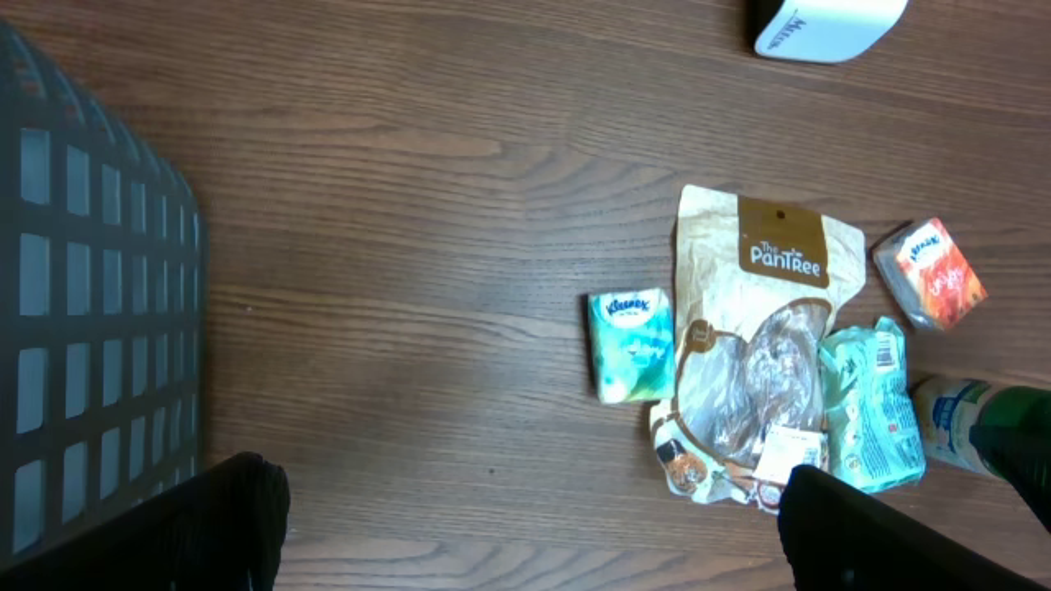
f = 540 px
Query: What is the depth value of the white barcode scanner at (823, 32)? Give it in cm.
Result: Roughly 38.1 cm.
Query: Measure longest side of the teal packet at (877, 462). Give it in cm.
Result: Roughly 11.8 cm.
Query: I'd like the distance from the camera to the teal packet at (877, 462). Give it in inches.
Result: Roughly 15.2 in.
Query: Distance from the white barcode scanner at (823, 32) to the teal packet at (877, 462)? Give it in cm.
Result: Roughly 31.5 cm.
